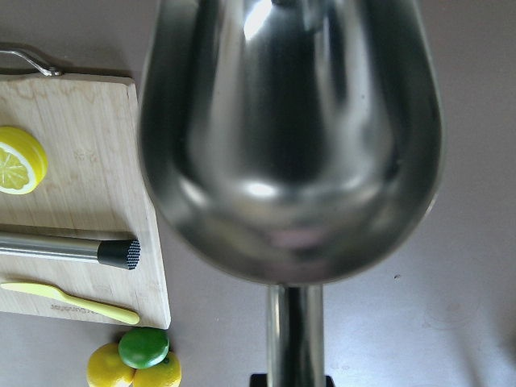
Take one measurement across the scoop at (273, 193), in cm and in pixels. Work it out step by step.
True span ~ 8.9 cm
Endpoints: (151, 193), (434, 193)
Span in pixels = 434 - 151 = 283 px
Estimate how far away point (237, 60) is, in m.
0.10
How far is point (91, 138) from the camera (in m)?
0.34
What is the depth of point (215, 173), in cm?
9.4
